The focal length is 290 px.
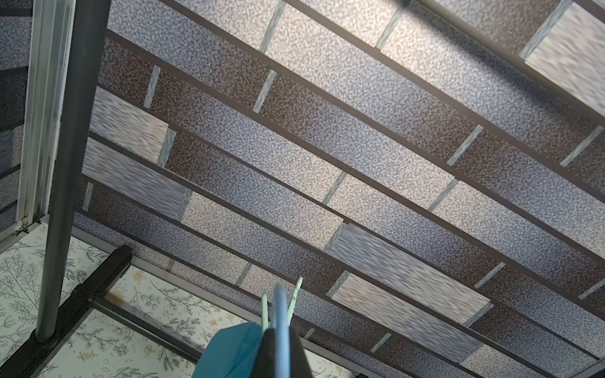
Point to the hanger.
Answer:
(279, 304)

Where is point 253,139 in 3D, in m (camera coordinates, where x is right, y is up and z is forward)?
(-0.086, 0.081, 0.497)

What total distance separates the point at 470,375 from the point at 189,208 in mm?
752

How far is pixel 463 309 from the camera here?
0.66m

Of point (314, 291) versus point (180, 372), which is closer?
point (180, 372)

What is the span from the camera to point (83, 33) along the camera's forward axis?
0.20 metres

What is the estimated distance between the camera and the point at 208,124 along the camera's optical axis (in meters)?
0.48

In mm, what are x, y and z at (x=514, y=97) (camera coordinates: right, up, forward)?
(317, 131, 465)

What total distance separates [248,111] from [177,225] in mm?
279

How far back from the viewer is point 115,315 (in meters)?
0.47

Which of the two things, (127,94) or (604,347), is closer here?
(127,94)

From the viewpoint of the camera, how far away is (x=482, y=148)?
50.2cm

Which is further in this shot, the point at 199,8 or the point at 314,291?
the point at 314,291

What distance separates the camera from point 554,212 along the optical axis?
1.807 ft

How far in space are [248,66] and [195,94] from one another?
10.2 centimetres

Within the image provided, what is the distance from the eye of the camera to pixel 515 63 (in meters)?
0.44

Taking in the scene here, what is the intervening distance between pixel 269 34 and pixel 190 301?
50.1 cm

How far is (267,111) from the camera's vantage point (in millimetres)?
474
